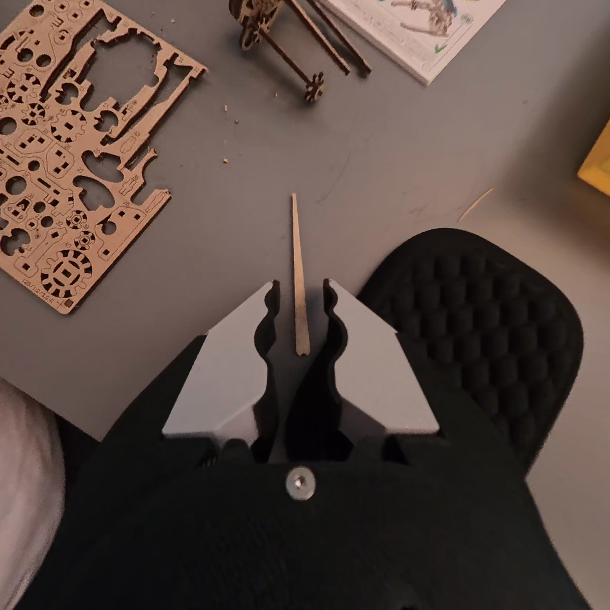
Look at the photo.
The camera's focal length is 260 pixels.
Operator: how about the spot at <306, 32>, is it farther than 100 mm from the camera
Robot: yes
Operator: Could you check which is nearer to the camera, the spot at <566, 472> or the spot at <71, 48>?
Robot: spot at <566, 472>
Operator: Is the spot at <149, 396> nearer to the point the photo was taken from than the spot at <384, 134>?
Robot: yes
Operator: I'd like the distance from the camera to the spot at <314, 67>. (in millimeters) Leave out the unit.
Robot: 181
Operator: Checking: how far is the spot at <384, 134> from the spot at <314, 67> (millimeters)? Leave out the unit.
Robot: 70
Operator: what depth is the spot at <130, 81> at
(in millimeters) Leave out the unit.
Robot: 177
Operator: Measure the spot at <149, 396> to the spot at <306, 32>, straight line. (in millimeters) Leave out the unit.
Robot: 252
